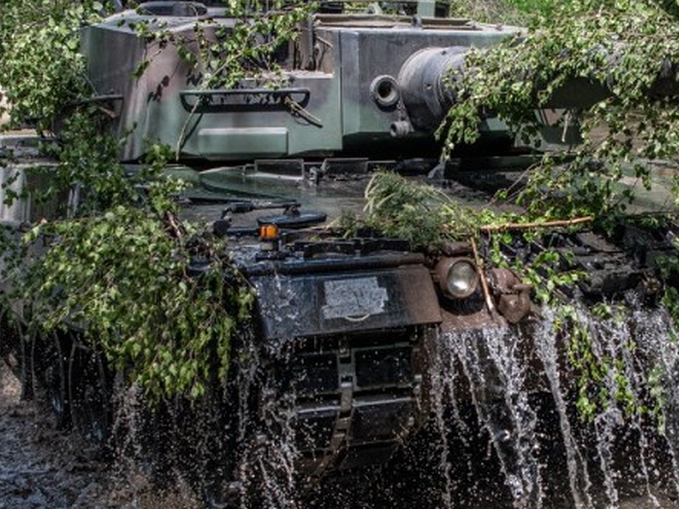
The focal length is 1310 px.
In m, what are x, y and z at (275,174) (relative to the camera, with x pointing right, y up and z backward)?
(-0.33, 0.42, -6.77)

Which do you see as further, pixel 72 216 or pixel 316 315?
pixel 72 216

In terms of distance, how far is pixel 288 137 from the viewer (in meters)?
6.71

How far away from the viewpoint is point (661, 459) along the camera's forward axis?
694 cm

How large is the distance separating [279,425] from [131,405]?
1.13m

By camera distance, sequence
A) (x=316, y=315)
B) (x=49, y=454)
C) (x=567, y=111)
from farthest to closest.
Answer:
(x=49, y=454) → (x=567, y=111) → (x=316, y=315)

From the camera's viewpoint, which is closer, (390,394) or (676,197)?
(390,394)

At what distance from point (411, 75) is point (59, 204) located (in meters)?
1.91

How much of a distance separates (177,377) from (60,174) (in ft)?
5.45

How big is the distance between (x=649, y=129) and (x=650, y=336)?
89cm

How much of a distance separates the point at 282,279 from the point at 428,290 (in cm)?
58

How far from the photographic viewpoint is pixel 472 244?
5.32m

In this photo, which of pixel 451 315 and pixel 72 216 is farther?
pixel 72 216

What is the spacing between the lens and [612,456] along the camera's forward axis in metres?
6.81

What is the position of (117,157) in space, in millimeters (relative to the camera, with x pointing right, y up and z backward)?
(-1109, 489, -6617)

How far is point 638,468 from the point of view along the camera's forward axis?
22.5 ft

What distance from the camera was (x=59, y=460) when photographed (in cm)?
724

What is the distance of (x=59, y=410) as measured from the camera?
758 centimetres

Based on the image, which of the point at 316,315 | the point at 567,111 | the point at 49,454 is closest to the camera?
the point at 316,315

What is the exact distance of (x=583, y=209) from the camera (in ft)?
19.3

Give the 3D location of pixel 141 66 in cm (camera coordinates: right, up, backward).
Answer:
(-96, 91, -640)

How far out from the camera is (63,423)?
24.8 feet

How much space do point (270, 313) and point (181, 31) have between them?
2561mm
